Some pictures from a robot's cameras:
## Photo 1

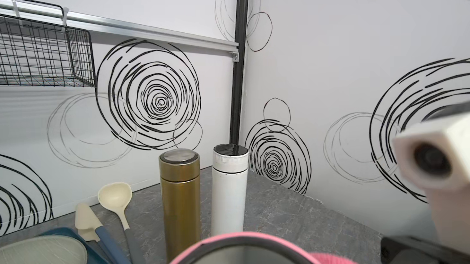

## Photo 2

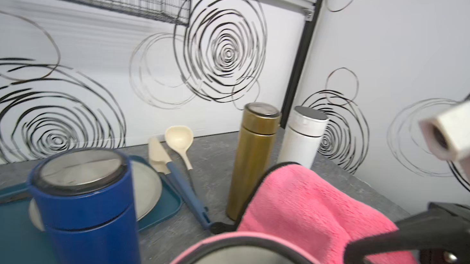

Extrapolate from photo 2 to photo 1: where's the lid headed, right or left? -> left
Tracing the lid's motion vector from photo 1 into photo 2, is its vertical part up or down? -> up
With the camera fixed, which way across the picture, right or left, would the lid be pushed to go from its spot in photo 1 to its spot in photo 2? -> right
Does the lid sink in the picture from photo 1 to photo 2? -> no
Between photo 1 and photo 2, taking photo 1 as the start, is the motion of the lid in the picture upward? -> yes
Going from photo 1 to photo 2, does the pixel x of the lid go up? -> yes
